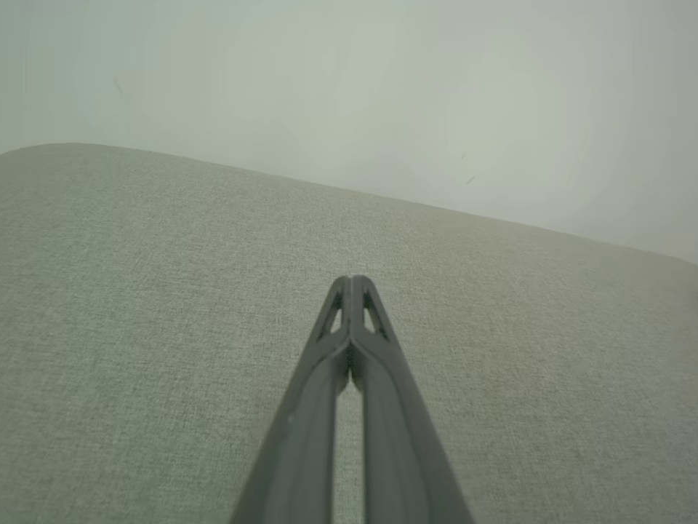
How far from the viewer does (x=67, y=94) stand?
48.2 cm

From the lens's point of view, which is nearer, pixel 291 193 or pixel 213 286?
pixel 213 286

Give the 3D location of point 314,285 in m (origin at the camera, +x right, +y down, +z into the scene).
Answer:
(-0.025, 0.017, 0.252)

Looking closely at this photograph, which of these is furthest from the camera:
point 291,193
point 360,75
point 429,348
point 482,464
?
point 360,75

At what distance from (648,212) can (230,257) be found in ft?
2.447

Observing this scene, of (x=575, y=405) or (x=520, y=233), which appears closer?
(x=575, y=405)

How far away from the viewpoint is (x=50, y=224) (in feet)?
0.815

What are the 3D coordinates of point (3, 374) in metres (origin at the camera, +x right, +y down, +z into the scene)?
(-0.161, 0.053, 0.157)

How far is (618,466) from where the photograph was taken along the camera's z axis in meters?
0.196

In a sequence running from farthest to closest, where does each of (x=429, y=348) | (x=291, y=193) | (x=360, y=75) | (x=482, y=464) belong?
(x=360, y=75), (x=291, y=193), (x=429, y=348), (x=482, y=464)

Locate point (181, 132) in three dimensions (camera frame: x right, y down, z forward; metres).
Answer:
(-0.253, -0.196, 0.521)

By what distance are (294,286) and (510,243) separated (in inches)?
10.49

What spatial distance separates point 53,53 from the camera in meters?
0.452

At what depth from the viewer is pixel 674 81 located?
20.10 inches

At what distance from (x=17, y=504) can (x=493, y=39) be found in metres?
0.622

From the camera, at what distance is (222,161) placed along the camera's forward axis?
547 mm

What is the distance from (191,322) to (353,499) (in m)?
0.126

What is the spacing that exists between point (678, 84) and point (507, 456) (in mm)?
651

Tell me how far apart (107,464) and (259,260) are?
151mm

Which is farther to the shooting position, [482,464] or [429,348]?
[429,348]

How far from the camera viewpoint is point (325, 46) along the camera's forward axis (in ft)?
1.550

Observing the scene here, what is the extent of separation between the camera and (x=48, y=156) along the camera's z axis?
33.8 centimetres

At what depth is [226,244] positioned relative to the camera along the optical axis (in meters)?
0.269
